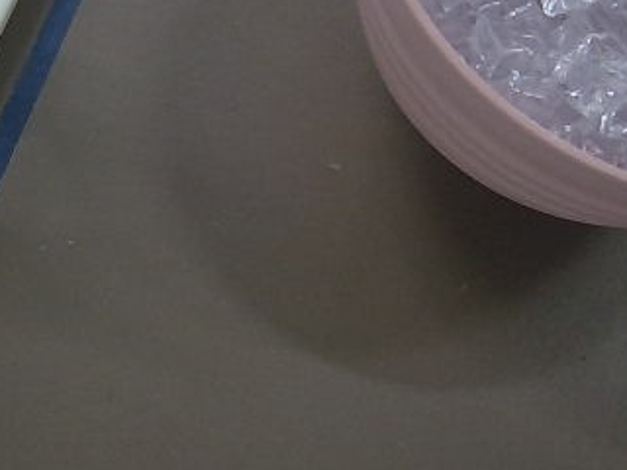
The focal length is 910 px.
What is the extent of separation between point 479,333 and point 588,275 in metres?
0.053

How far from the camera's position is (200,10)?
35.9 centimetres

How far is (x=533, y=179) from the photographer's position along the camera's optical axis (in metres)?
0.289

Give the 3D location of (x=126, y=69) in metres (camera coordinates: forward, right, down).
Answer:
(0.341, -0.072, -0.063)

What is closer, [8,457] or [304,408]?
[8,457]

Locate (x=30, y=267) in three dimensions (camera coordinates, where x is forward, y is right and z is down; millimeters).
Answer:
(306, -97, 11)

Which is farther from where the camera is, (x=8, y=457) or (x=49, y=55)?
(x=49, y=55)

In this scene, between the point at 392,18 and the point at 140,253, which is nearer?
the point at 392,18

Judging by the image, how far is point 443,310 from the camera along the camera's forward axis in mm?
342

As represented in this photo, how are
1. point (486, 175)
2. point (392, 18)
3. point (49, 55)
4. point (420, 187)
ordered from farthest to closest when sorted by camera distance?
point (420, 187) > point (49, 55) > point (486, 175) > point (392, 18)

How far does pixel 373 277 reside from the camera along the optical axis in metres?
0.339

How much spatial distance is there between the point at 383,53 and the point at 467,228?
8.5cm

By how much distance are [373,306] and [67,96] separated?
0.137 meters

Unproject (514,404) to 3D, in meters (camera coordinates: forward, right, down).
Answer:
(0.337, 0.070, 0.059)

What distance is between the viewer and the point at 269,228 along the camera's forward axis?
0.335m

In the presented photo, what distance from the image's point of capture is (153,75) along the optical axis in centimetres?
34.4

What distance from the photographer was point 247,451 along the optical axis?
1.003 ft

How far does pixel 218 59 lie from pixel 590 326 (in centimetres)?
17.3

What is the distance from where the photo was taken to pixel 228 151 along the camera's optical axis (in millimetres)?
341

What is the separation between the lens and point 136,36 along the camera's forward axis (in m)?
0.347

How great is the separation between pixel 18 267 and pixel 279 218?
0.313 ft

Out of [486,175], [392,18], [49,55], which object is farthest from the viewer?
[49,55]

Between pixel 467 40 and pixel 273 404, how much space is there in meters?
0.138
